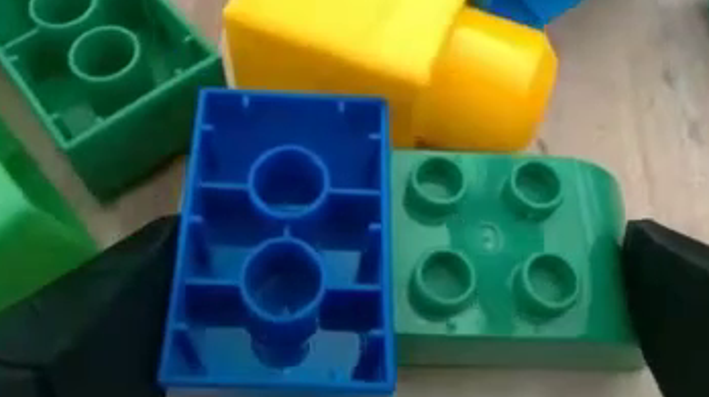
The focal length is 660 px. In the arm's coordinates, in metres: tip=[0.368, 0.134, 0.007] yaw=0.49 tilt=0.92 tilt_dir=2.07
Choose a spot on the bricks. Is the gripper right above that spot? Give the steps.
Bricks: pixel (284, 247)
Where the gripper would land: (415, 246)
Offset right in the picture ~ -0.020 m
Offset up in the picture ~ -0.010 m
Picture right, in the arm's axes = (cos(yaw), sin(yaw)) = (cos(0.49), sin(0.49)) = (0.882, 0.471)
Picture up, in the arm's axes = (-sin(yaw), cos(yaw)) = (-0.471, 0.882)
Move = offset right * picture right + offset up * picture up = -0.020 * (0.882, 0.471) + (-0.010) * (-0.471, 0.882) = (-0.013, -0.018) m
New position = tip + move = (0.368, 0.134) + (-0.013, -0.018) = (0.355, 0.116) m
Distance to move = sqrt((-0.013)**2 + (-0.018)**2) = 0.022 m
Lined up (within 0.02 m)? 0.022 >= 0.02, so no
